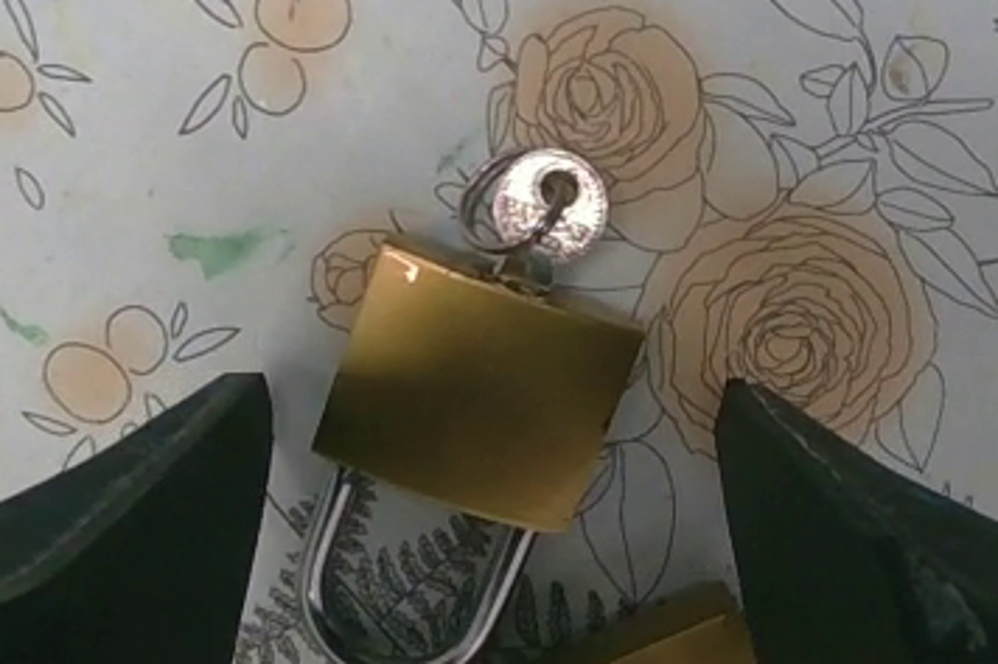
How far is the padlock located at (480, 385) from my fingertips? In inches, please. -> 0.3 in
